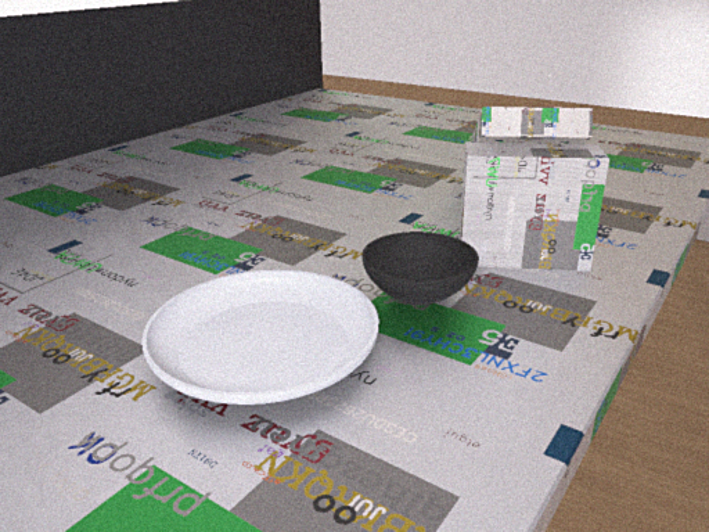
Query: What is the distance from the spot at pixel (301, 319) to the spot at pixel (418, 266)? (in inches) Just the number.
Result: 5
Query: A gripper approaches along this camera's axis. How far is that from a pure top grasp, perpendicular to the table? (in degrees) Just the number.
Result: 63
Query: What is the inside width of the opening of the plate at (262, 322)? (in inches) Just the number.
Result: 6
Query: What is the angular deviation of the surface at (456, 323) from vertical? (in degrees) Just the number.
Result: 90
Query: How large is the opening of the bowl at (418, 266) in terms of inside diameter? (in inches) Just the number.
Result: 4
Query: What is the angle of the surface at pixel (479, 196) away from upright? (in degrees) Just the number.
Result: 0
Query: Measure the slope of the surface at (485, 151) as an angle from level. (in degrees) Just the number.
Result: 2
